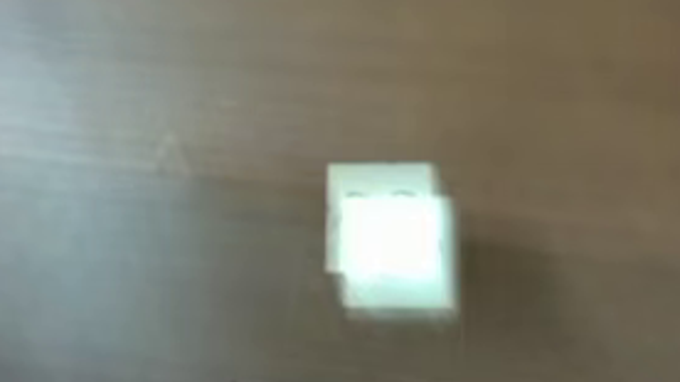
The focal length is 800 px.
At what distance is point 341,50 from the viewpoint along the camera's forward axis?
0.979 feet

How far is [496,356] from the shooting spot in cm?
26.7

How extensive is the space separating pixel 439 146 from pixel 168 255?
10.5 cm

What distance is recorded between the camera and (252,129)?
11.73 inches

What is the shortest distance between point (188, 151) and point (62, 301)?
0.07 meters

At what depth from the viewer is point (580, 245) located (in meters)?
0.27

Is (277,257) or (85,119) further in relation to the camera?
(85,119)

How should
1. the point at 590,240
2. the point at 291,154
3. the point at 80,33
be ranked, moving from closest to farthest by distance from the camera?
the point at 590,240 < the point at 291,154 < the point at 80,33

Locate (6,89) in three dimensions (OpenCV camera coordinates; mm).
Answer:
(-132, -40, 320)

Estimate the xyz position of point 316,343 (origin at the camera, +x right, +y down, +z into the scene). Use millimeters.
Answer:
(-8, 52, 278)

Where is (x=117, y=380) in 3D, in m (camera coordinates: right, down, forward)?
(-0.078, 0.066, 0.288)

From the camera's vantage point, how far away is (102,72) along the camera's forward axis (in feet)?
1.03

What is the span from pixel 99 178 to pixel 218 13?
0.08 meters

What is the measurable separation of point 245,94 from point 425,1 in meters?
0.08

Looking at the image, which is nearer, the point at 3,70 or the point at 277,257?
the point at 277,257

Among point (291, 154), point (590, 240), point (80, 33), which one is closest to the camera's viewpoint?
point (590, 240)

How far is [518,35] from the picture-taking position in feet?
0.94

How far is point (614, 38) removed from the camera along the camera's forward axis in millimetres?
280

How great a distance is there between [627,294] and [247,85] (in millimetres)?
155

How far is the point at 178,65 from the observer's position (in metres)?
0.31

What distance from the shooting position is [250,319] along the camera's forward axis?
11.18 inches

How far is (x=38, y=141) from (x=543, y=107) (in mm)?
191

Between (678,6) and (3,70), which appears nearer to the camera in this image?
(678,6)
